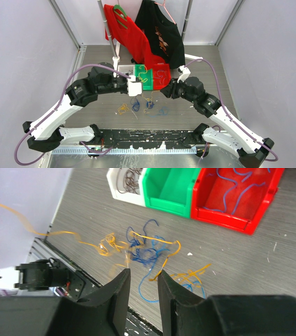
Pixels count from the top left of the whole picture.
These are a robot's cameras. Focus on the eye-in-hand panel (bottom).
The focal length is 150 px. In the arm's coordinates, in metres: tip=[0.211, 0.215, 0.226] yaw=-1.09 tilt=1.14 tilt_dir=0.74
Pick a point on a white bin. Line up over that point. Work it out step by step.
White bin: pixel (127, 180)
Spot straight below the gripper: (191, 278)
Gap right in the image ≈ -0.157 m
Gap up in the image ≈ 0.285 m
Image right, in the arm's axes = (cos(yaw), sin(yaw)) = (cos(-1.09), sin(-1.09)) = (0.462, -0.887)
Image up, in the arm's axes = (-sin(yaw), cos(yaw)) = (0.887, 0.462)
Move = gap right × image right + gap up × image up = -0.157 × (0.462, -0.887) + 0.285 × (0.887, 0.462) = (0.180, 0.271) m
New position = tip + move = (0.211, 0.215) + (0.180, 0.271) = (0.391, 0.486) m
Length of the move = √(0.180² + 0.271²) = 0.325 m
Lined up before the move (within 0.02 m)? 0.325 ≥ 0.02, so no
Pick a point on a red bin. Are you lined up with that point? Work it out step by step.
Red bin: pixel (237, 192)
Spot straight below the gripper: (191, 278)
Gap right in the image ≈ 0.108 m
Gap up in the image ≈ 0.173 m
Image right, in the arm's axes = (cos(yaw), sin(yaw)) = (cos(-1.09), sin(-1.09)) = (0.462, -0.887)
Image up, in the arm's axes = (-sin(yaw), cos(yaw)) = (0.887, 0.462)
Move = gap right × image right + gap up × image up = 0.108 × (0.462, -0.887) + 0.173 × (0.887, 0.462) = (0.203, -0.016) m
New position = tip + move = (0.211, 0.215) + (0.203, -0.016) = (0.414, 0.199) m
Length of the move = √(0.203² + (-0.016)²) = 0.204 m
Lined up (within 0.02 m)? 0.204 ≥ 0.02, so no
